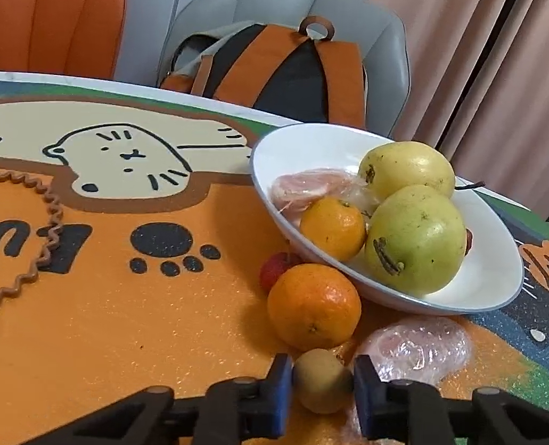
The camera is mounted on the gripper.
| d(the orange-black backpack seen at x=276, y=70, the small brown round fruit seen at x=324, y=380) | 22.8 inches |
| less depth (the white plate seen at x=483, y=283 vs the orange chair seen at x=31, y=12) | the white plate |
| the spot at pixel x=226, y=48 vs the small brown round fruit seen at x=324, y=380 farther | the spot at pixel x=226, y=48 |
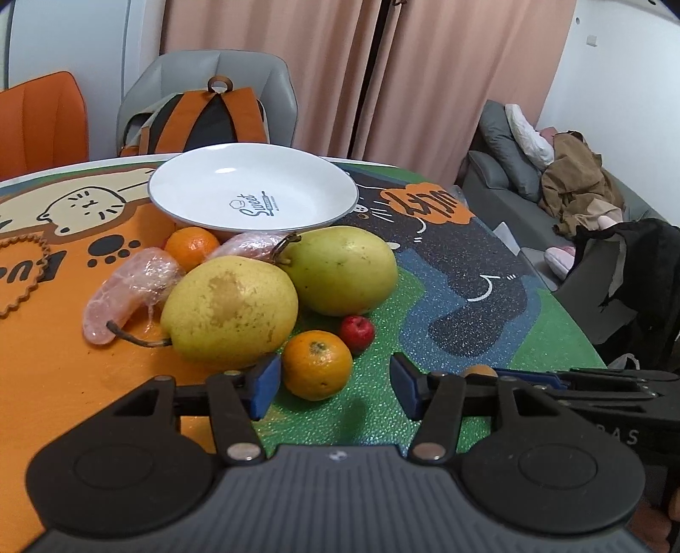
| d(the small red fruit seen at x=357, y=333, the orange seen at x=318, y=364) | 1.8 inches |
| less depth (the spot at pixel x=372, y=420 vs the spot at pixel x=593, y=356) | the spot at pixel x=372, y=420 |
| the small red fruit seen at x=357, y=333 vs the orange seen at x=318, y=364 farther | the small red fruit |
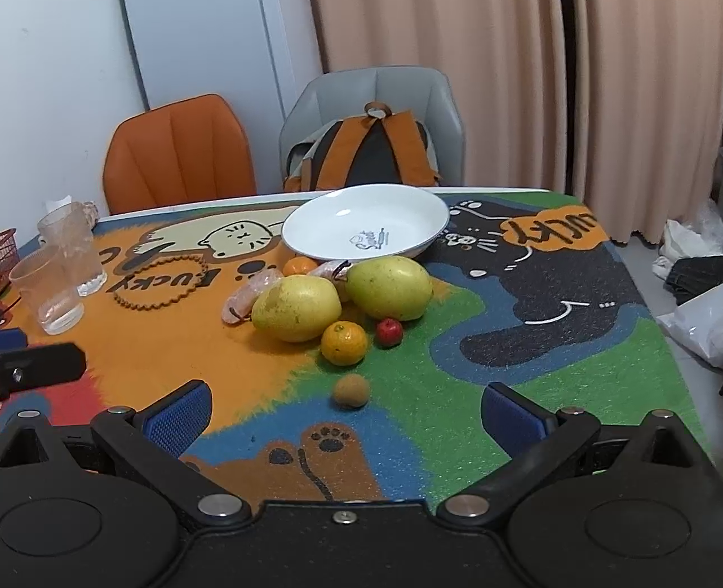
| d(the spot at pixel x=568, y=60, the small brown fruit seen at x=351, y=390) | 64.5 inches |
| less depth (the empty white plate seen at x=367, y=230 vs the small red fruit seen at x=389, y=332) | the small red fruit |
| the spot at pixel x=656, y=56 vs the small brown fruit seen at x=351, y=390 farther | the spot at pixel x=656, y=56 |
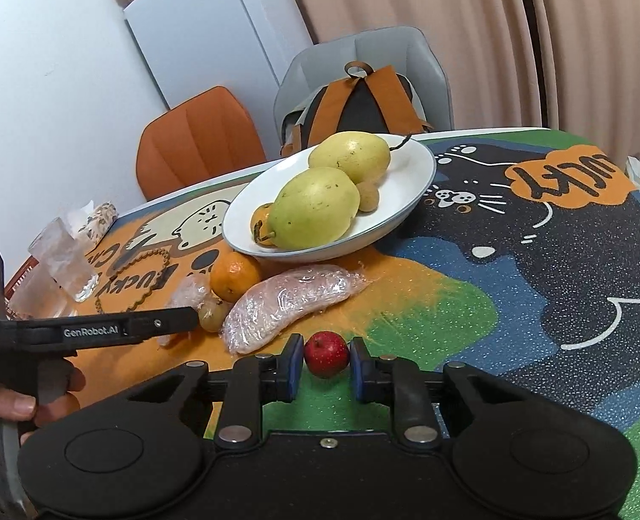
| d(the small brown fruit seen at x=212, y=318, the small red fruit seen at x=326, y=354) | 5.1 inches |
| less depth (the small brown fruit seen at x=212, y=318 vs the white bowl seen at x=409, y=173) | the small brown fruit |
| the small red fruit seen at x=326, y=354 vs the spot at pixel x=243, y=378 farther | the small red fruit seen at x=326, y=354 |
